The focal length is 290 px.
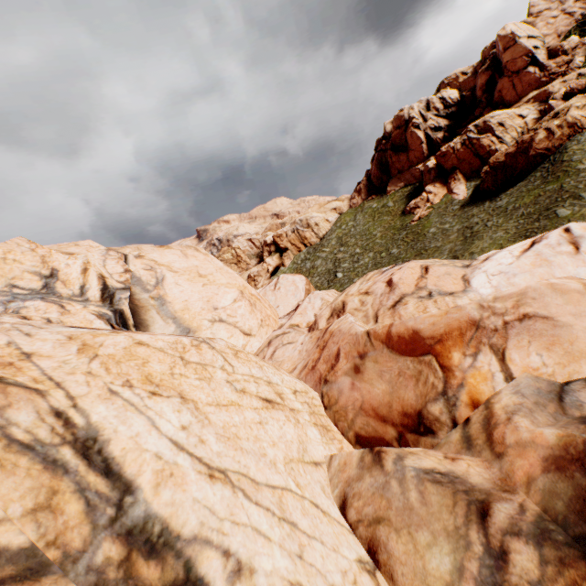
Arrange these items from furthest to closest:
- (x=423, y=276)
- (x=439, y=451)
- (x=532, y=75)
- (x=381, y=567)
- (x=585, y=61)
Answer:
(x=532, y=75), (x=585, y=61), (x=423, y=276), (x=439, y=451), (x=381, y=567)

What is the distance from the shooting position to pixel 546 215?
22922 millimetres

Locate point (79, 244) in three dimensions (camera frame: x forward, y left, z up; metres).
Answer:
(12.52, 9.14, 2.05)

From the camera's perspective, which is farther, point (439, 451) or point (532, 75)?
point (532, 75)

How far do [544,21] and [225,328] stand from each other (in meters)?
57.3

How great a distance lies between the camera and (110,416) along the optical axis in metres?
4.39

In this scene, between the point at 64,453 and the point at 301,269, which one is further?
the point at 301,269

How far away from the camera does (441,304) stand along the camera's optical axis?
10266mm

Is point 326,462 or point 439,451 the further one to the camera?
point 326,462

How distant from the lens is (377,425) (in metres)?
7.33

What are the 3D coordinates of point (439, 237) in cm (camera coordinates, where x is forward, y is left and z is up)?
(3238, -1624, 612)

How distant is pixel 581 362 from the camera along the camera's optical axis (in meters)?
6.44

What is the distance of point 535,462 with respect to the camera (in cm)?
465

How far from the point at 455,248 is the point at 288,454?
28.4m

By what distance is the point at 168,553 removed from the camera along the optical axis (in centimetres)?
326

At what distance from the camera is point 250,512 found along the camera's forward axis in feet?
14.0

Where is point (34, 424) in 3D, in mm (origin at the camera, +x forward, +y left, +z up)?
(3479, 3071, -1560)

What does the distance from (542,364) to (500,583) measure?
432 centimetres

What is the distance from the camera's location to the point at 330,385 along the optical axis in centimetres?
909

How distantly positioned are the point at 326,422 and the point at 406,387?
2.49 m

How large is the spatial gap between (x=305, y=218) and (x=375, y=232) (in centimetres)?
1639

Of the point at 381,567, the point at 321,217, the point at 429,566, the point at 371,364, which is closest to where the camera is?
the point at 429,566

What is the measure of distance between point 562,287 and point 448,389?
3523mm
